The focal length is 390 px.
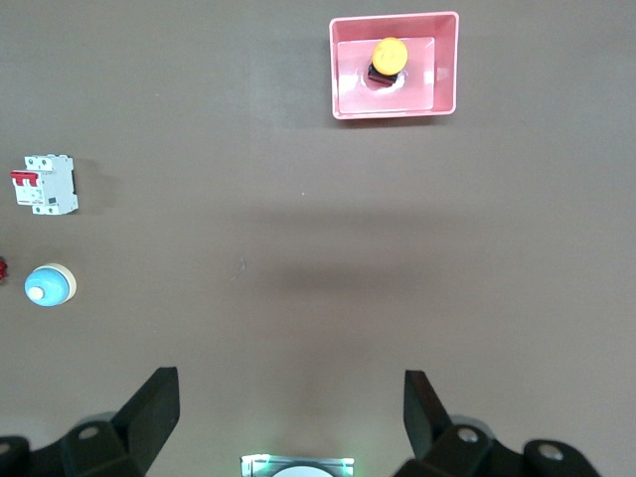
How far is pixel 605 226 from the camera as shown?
54.9 cm

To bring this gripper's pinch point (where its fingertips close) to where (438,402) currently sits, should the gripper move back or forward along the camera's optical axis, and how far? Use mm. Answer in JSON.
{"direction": "back", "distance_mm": 41}

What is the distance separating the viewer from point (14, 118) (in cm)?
53.0

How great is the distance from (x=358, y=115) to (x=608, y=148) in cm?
35.6

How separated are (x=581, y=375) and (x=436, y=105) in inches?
19.24

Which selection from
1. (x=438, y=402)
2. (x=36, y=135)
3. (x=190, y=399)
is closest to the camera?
(x=438, y=402)

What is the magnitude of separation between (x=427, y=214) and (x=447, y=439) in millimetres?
472

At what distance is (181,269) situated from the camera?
58.2 cm

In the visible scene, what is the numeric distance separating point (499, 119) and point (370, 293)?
0.303 meters

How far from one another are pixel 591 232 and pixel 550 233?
0.060 metres

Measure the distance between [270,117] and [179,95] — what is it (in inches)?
4.99

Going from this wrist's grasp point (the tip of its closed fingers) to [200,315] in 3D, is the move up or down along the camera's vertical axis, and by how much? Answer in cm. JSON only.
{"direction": "down", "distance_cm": 5.8}

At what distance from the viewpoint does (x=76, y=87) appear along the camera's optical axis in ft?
1.697

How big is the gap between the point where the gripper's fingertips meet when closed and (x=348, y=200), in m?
0.405

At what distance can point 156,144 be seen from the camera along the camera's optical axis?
534 millimetres

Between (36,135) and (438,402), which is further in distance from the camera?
(36,135)

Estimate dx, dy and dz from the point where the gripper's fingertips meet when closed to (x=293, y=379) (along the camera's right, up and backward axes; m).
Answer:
(-0.033, -0.167, -0.463)

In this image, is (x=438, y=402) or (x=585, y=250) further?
(x=585, y=250)

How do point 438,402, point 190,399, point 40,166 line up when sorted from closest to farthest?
1. point 438,402
2. point 40,166
3. point 190,399

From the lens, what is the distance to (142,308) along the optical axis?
0.600 m

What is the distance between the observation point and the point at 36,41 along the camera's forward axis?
1.652ft

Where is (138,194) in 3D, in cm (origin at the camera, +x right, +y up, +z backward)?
(-26.3, 6.6, -55.3)

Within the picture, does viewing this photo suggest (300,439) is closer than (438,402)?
No

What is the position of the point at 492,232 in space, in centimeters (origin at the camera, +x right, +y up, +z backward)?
(24.9, 1.2, -55.6)

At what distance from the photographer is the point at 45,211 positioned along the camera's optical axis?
1.666 feet

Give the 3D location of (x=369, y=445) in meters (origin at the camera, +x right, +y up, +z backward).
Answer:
(0.084, -0.354, -0.657)

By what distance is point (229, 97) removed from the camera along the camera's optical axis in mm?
516
